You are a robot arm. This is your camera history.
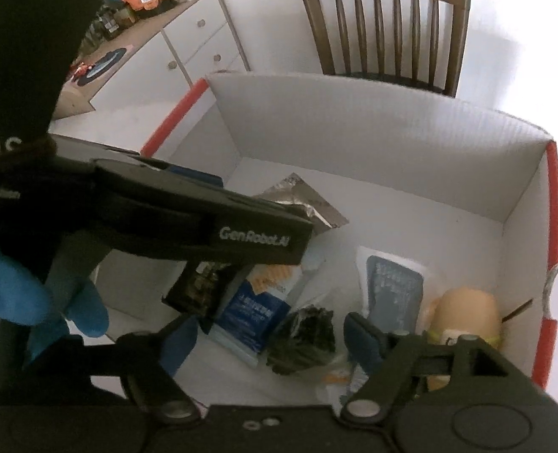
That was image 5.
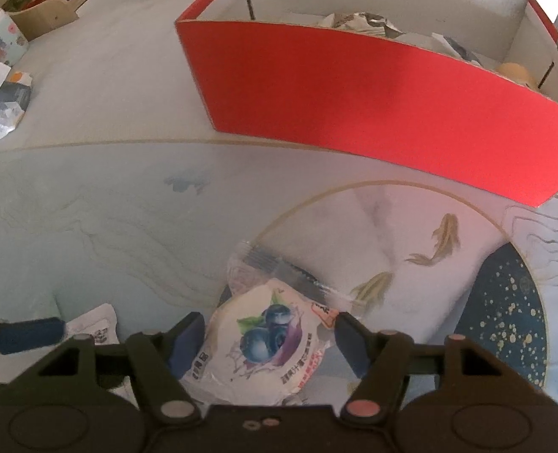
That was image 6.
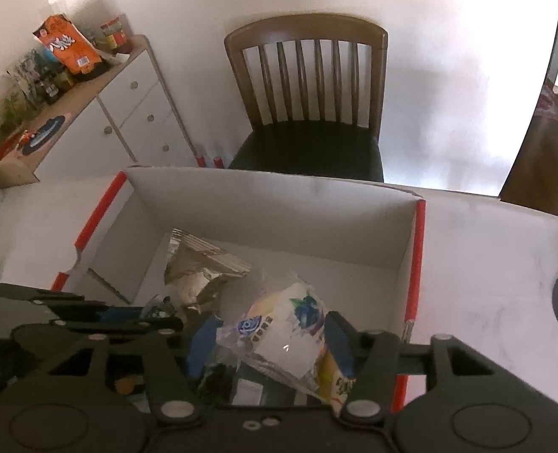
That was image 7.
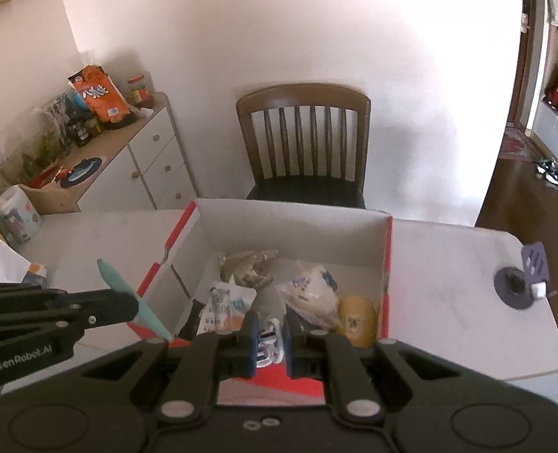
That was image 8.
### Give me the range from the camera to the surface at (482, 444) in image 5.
3.7 centimeters

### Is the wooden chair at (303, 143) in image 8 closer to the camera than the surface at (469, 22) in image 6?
no

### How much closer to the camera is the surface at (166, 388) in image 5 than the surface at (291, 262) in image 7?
23.8 centimeters

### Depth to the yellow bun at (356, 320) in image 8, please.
30.9 centimeters

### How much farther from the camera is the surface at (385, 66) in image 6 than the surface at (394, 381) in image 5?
7.3 centimeters

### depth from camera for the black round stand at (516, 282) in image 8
35.9 centimeters

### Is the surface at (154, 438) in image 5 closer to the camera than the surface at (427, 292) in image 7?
yes

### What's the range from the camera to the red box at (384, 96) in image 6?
15.6 centimeters

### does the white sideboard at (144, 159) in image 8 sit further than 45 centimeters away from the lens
yes

